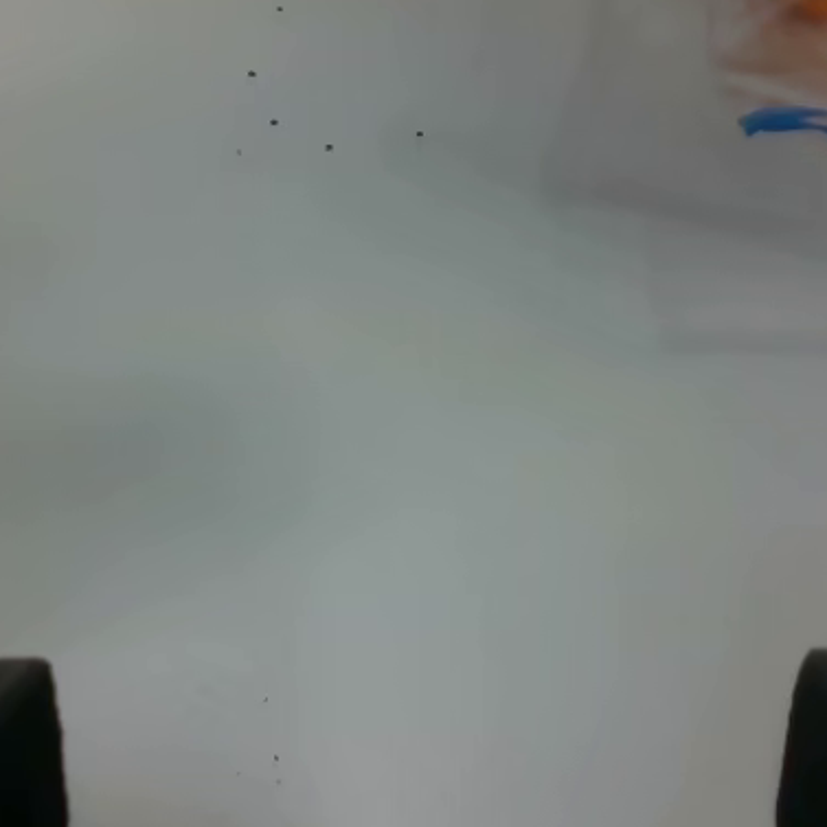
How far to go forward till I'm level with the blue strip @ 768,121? 39.0 centimeters
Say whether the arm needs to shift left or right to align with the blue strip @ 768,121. right
